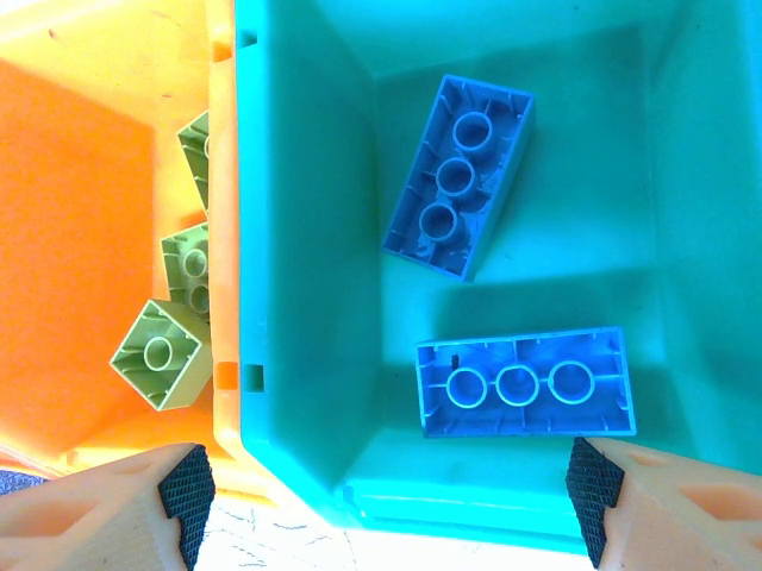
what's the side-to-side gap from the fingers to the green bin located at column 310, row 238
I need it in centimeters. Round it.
left by 2 cm
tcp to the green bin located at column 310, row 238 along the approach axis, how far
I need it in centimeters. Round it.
about 6 cm
